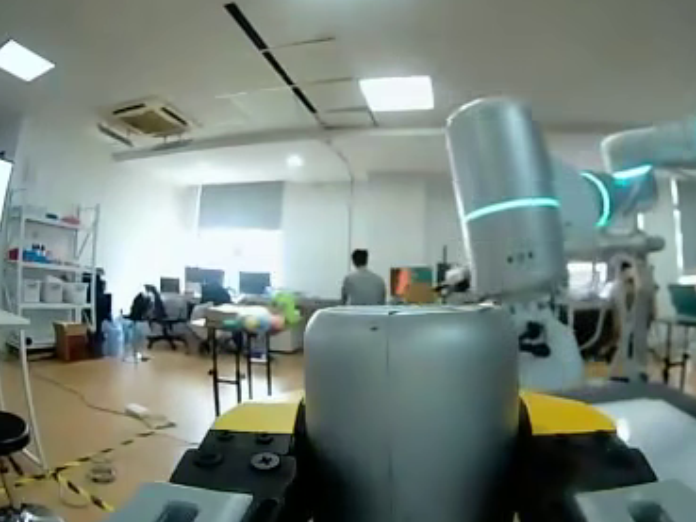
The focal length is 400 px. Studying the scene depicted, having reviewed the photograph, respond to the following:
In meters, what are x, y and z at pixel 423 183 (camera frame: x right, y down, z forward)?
(0.938, -0.969, 4.880)

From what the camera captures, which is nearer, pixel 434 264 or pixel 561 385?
pixel 561 385

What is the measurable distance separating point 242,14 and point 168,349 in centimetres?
425.6

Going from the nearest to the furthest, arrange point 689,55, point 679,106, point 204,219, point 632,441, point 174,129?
1. point 632,441
2. point 689,55
3. point 679,106
4. point 174,129
5. point 204,219

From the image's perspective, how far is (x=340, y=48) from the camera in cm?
259.8

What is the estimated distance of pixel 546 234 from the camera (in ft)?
1.04

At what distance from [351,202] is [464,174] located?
15.544 ft

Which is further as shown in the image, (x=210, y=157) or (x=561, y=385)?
(x=210, y=157)

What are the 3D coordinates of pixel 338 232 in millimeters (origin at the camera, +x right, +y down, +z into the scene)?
(-121, -354, 5047)

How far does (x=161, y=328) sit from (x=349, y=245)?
2.91 meters

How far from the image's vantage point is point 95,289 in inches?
168.18

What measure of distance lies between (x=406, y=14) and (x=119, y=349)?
452.1cm

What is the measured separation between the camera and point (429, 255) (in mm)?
4813

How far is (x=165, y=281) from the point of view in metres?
5.43

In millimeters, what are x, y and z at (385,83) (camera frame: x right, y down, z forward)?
(276, -1456, 3052)

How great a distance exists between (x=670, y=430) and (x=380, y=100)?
11.176ft

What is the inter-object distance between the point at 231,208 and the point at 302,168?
1.19 meters

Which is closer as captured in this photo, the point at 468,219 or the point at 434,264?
the point at 468,219

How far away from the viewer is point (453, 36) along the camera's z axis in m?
2.35

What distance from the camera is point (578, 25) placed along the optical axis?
6.424 feet

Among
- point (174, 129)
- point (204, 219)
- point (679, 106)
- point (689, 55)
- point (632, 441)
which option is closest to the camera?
point (632, 441)

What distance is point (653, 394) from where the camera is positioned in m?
0.57

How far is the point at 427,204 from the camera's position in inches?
191.31
